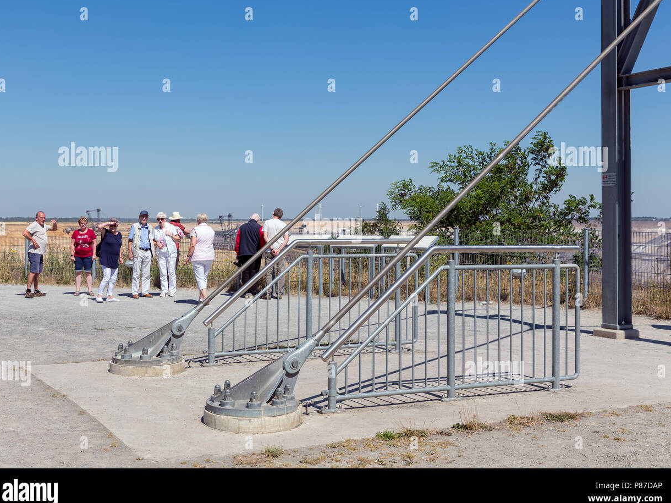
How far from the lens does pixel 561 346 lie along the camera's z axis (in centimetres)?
976

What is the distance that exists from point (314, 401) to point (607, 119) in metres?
6.60

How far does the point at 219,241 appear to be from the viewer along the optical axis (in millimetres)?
45813

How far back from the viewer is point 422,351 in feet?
30.8

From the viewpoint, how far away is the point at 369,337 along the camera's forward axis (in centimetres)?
614

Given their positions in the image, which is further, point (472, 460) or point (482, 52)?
point (482, 52)

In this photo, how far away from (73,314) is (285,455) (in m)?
9.13

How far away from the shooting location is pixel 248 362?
28.1 ft

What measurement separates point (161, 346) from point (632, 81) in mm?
7471

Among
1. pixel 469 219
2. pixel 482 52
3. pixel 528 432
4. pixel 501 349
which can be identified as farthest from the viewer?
pixel 469 219

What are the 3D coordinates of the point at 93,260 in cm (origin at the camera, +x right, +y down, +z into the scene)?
(-566, 22, 1672)

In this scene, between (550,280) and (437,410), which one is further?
(550,280)

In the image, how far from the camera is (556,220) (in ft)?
63.1

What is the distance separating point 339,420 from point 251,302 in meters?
2.76

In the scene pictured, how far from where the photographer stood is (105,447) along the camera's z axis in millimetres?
4960

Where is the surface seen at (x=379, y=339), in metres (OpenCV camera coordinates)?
(0.62, 1.23, 10.00)

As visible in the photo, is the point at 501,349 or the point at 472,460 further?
the point at 501,349

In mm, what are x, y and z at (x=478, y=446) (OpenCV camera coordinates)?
(1006, 1371, 5034)

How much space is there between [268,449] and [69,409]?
7.15ft

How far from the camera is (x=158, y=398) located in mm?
6561
